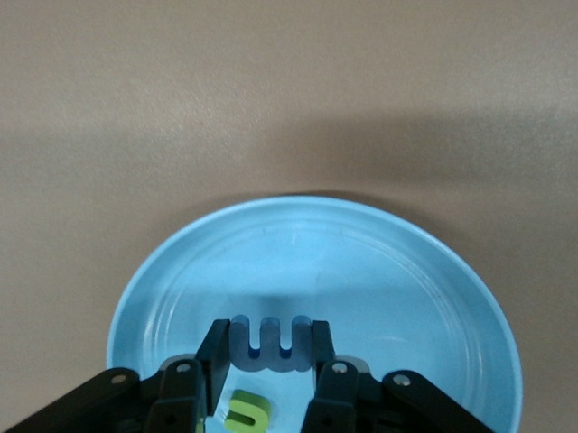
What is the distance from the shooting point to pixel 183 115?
0.171 metres

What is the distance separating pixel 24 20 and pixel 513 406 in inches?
11.47

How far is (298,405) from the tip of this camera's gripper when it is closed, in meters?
0.054

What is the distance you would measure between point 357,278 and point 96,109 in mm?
156

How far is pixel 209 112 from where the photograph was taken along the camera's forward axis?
169 mm

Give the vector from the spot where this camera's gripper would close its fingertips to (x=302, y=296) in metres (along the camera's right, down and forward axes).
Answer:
(0.016, -0.023, 0.016)

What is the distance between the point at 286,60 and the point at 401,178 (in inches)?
3.02

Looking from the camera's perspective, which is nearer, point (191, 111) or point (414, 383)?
point (414, 383)

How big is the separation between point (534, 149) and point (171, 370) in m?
0.178

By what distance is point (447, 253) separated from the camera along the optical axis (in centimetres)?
14.4

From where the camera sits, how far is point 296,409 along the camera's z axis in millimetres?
196

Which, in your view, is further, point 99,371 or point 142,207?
point 99,371

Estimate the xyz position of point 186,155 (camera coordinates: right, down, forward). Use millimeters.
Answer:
(-53, -32, 175)

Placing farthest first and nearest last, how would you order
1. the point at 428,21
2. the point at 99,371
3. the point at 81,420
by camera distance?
1. the point at 99,371
2. the point at 428,21
3. the point at 81,420

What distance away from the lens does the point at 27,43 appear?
0.170 metres

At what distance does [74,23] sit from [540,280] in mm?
259

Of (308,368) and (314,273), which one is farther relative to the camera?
(314,273)

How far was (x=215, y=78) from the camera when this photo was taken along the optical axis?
0.165 metres

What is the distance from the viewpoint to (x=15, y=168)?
7.30 inches

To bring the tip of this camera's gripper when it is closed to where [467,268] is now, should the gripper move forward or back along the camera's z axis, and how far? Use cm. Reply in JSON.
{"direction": "back", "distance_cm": 2.0}

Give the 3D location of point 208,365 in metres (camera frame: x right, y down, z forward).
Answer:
(-0.030, 0.052, 0.123)

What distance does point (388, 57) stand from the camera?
0.156m

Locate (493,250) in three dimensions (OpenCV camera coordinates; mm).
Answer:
(99, 15, 171)

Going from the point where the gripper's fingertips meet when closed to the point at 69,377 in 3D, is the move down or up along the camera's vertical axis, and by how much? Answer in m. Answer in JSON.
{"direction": "down", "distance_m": 0.035}

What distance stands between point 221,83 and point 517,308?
185 mm

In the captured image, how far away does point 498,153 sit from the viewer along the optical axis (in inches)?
6.34

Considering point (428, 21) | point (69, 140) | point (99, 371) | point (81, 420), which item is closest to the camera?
point (81, 420)
